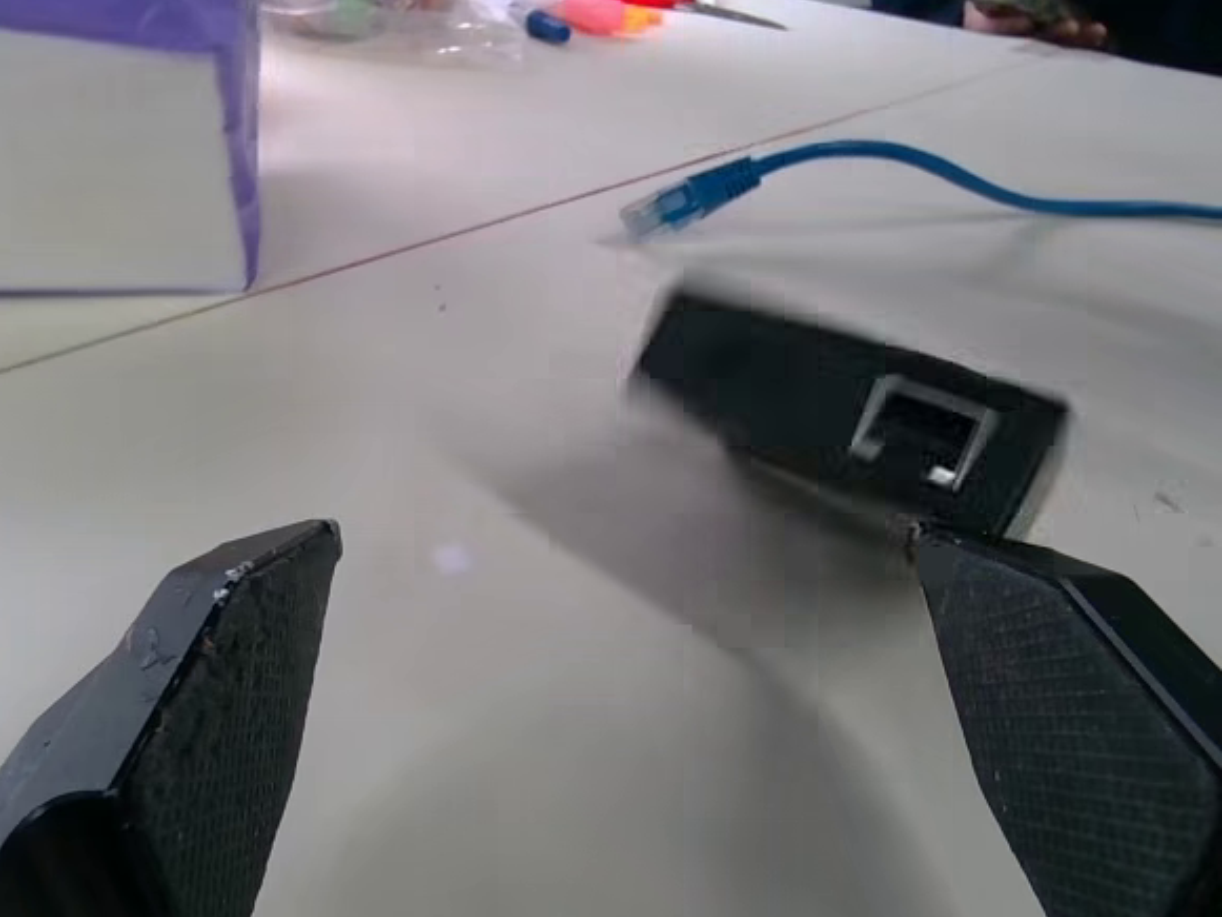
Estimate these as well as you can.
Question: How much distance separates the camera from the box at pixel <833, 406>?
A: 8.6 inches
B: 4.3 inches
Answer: B

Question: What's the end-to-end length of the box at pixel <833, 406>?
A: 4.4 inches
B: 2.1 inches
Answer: B

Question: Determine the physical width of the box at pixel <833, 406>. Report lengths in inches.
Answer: 0.8 inches

